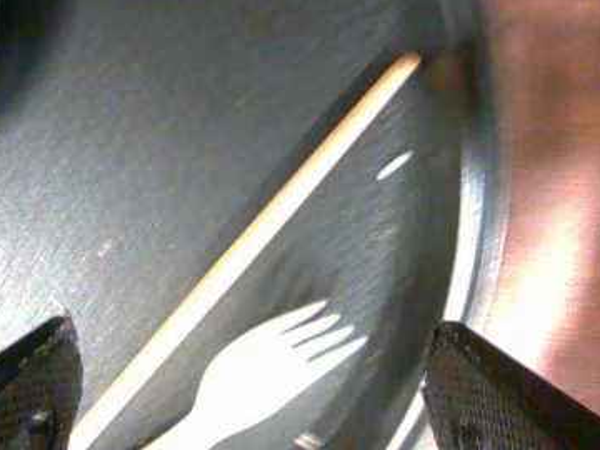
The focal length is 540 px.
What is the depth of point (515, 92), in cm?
14.0
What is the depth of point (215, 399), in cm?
17.6
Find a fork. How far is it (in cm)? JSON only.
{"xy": [259, 367], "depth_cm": 17.0}
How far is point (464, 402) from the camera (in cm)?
8.0
